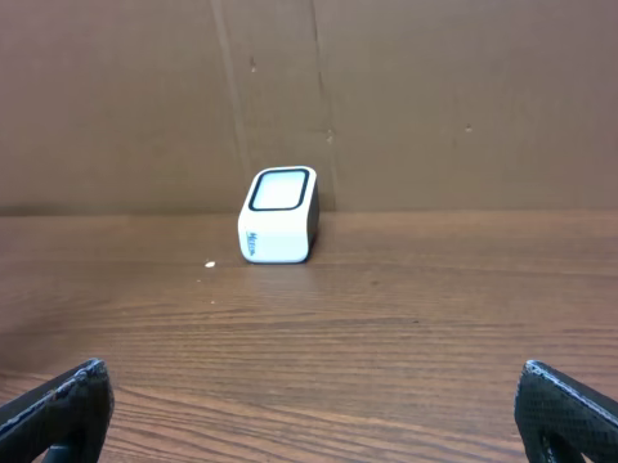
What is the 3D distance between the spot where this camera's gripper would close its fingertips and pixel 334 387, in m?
0.260

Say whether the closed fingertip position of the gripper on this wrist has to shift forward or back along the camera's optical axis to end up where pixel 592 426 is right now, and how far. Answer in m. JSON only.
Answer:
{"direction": "back", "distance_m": 0.026}

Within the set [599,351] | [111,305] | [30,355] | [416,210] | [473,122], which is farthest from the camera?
[416,210]

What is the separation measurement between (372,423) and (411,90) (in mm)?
425

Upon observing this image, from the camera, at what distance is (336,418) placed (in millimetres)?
310

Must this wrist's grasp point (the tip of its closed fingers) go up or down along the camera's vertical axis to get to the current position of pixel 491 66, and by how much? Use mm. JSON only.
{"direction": "up", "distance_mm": 241}

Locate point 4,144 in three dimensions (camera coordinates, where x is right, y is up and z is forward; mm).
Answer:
(-596, 170, 813)

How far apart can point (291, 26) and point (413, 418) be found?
0.501m

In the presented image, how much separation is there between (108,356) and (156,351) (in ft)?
0.157

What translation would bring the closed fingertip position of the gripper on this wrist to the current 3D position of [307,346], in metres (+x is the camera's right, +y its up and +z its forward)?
(-0.002, -0.072, 0.291)

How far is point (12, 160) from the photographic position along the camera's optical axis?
0.825m

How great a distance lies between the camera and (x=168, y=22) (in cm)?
61.1

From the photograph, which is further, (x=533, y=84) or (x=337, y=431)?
(x=533, y=84)

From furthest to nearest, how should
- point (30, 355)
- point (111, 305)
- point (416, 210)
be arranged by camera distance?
point (416, 210) > point (111, 305) > point (30, 355)

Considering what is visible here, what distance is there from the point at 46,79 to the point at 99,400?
804 millimetres

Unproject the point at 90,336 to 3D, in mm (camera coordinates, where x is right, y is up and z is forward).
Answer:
(-232, -112, 445)

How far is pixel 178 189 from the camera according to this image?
29.09 inches

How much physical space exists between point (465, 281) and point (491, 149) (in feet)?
0.703

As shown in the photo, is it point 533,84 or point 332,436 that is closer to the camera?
point 332,436

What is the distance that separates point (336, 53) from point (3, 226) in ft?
2.348

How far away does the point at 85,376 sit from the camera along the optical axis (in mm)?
86

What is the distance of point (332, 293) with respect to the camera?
1.505ft

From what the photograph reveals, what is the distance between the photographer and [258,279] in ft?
1.656

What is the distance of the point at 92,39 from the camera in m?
0.659

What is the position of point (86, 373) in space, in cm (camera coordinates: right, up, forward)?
(-4.6, -3.0, 8.7)

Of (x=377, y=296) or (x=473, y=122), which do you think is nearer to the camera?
(x=377, y=296)

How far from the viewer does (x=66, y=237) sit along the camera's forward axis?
2.343ft
